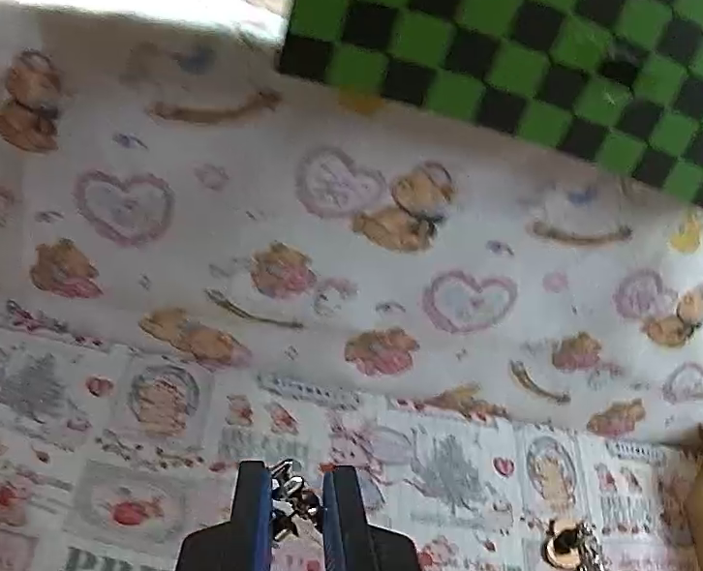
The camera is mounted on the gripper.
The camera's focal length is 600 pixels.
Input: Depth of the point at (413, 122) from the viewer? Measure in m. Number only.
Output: 0.177
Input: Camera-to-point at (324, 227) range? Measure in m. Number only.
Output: 0.202
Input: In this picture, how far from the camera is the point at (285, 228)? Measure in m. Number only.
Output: 0.202
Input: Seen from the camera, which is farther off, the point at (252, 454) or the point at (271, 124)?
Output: point at (252, 454)
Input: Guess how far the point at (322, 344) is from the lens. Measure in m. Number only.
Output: 0.241
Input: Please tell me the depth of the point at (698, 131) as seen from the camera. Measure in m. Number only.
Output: 0.151
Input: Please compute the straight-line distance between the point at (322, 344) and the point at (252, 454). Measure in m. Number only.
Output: 0.053
